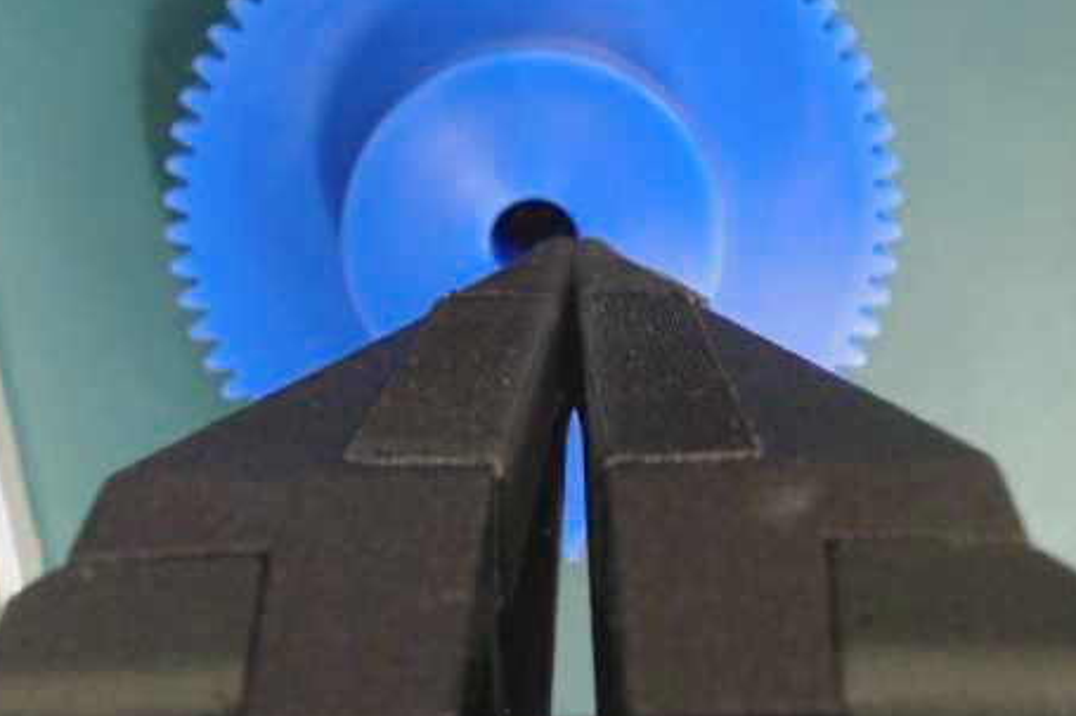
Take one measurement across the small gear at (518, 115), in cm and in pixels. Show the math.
Actual size ~ 9.7 cm
Endpoints: (172, 133), (881, 97)
Apparent size = sqrt((881 - 172)**2 + (133 - 97)**2) = 710 px
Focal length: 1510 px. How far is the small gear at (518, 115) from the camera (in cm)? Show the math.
Distance = focal length * actual size / apparent size = 1510 * 9.7 / 710 = 20.6 cm
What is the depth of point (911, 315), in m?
0.229
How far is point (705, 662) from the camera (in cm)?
8.4
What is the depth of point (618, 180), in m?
0.199
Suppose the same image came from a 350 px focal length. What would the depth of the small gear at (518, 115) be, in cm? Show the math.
Distance = focal length * actual size / apparent size = 350 * 9.7 / 710 = 4.8 cm
